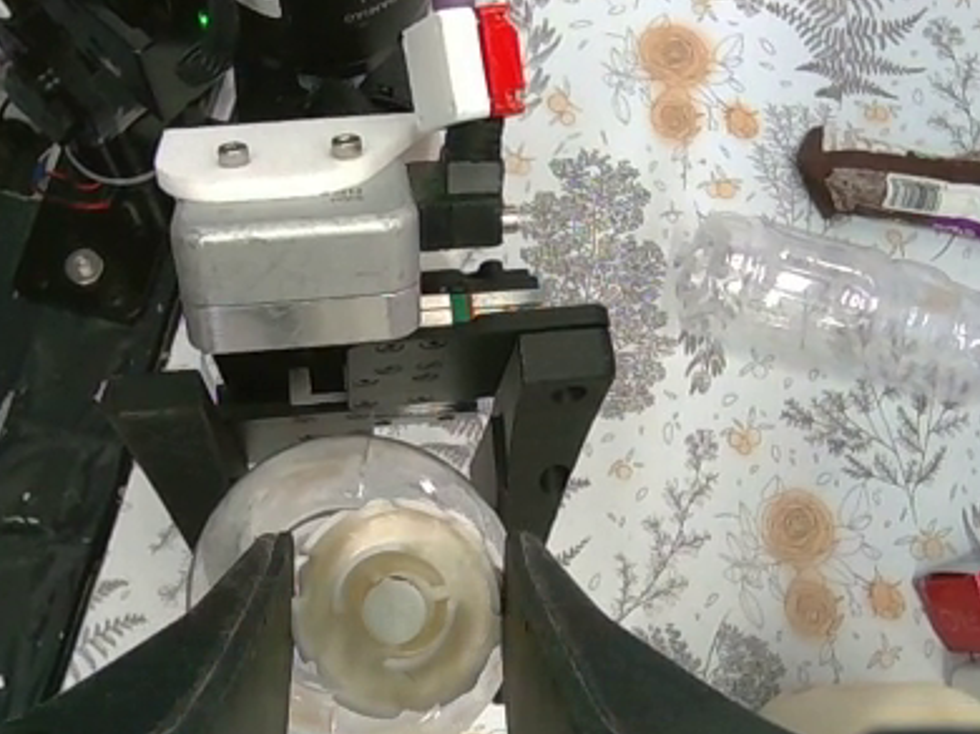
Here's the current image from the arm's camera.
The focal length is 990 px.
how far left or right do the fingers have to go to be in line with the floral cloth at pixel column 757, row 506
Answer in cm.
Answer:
Right 17.8 centimeters
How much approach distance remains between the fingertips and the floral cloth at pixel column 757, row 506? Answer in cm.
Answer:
21.5 centimeters
